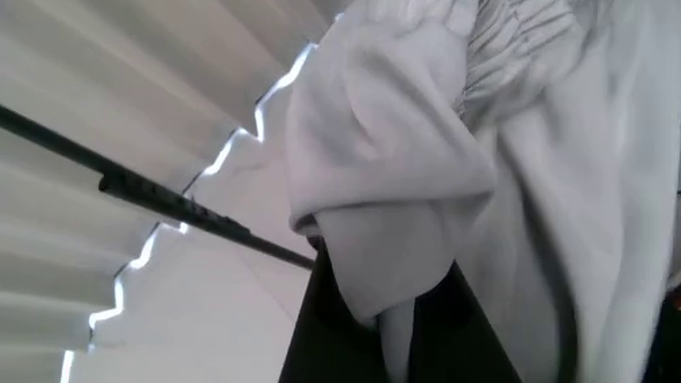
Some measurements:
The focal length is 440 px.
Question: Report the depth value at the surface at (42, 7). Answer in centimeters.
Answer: Roughly 98.2cm

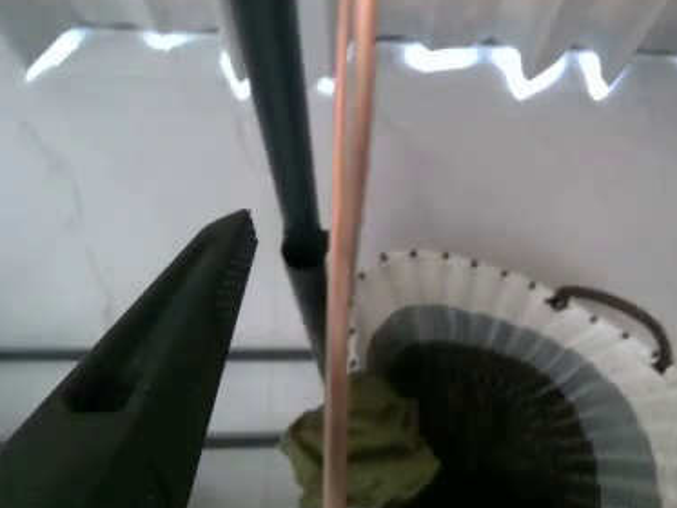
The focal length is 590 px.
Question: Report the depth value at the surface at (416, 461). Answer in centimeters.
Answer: Roughly 51.9cm

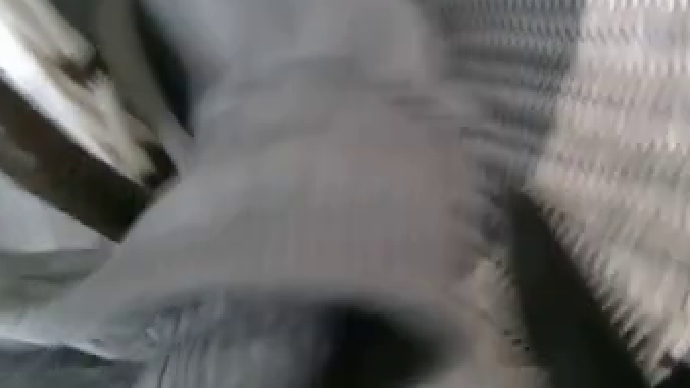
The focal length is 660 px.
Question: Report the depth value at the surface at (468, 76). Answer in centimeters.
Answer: Roughly 48.2cm

